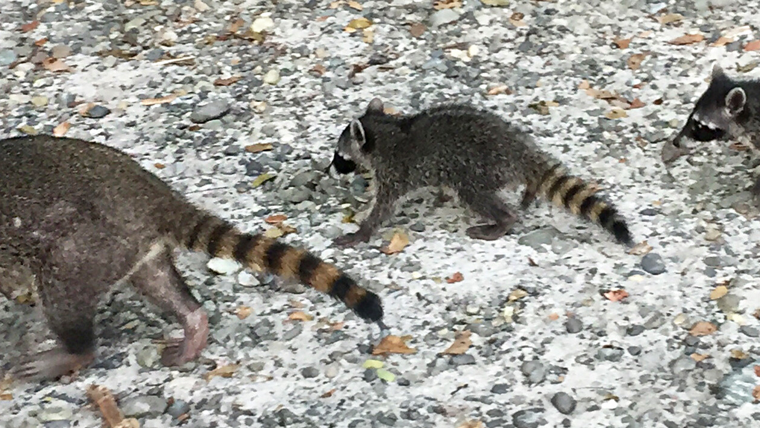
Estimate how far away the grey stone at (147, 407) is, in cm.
382.4
